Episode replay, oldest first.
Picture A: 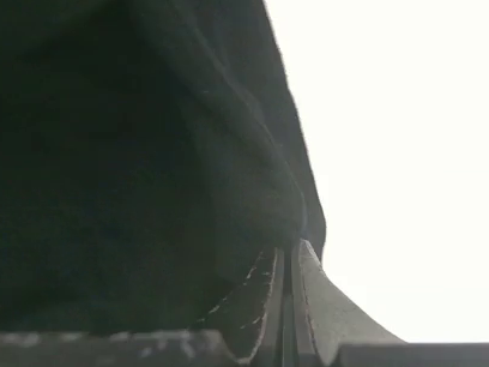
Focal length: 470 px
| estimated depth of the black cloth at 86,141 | 186 millimeters |
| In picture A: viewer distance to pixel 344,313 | 85 millimeters |
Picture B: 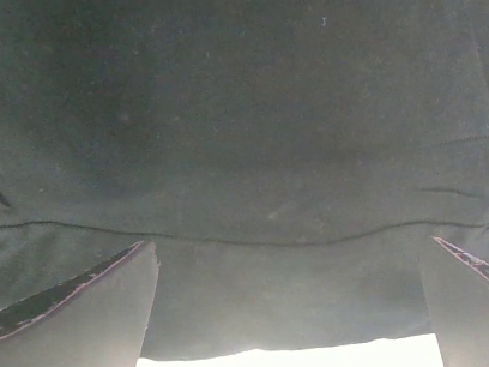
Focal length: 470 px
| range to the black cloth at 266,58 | 161 millimeters |
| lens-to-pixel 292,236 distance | 193 millimeters |
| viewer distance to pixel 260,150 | 175 millimeters |
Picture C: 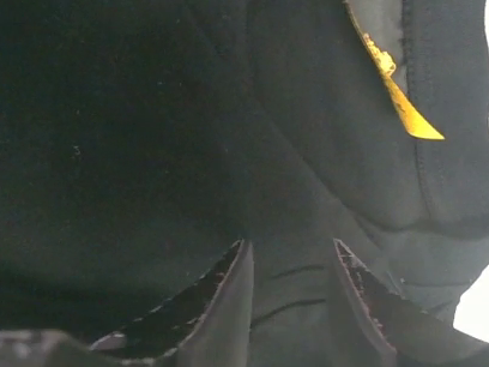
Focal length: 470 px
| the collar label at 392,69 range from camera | 144 millimeters |
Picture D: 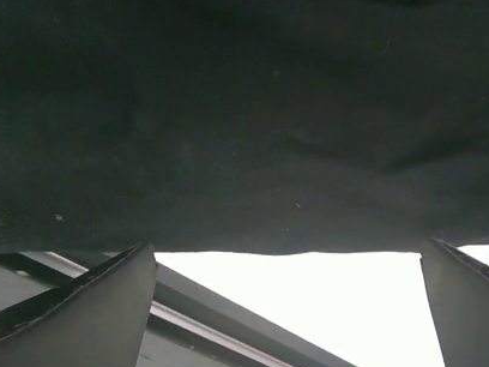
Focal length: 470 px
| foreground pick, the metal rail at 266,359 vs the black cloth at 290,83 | The black cloth |
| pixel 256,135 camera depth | 174 millimeters |
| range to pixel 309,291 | 238 millimeters |
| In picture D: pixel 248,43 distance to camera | 155 millimeters |
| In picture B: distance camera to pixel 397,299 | 211 millimeters |
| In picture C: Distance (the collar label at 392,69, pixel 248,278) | 80 millimeters |
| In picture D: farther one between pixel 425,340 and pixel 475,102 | Pixel 425,340 |
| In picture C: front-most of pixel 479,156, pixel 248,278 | Pixel 248,278 |
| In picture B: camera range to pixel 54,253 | 189 millimeters |
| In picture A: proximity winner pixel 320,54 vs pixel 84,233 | Pixel 84,233 |
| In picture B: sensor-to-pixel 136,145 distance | 170 millimeters |
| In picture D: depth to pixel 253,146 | 176 millimeters |
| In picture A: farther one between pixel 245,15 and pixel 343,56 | Pixel 343,56 |
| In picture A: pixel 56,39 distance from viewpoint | 172 millimeters |
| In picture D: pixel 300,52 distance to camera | 156 millimeters |
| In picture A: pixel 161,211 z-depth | 202 millimeters |
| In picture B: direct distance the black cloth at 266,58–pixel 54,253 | 111 millimeters |
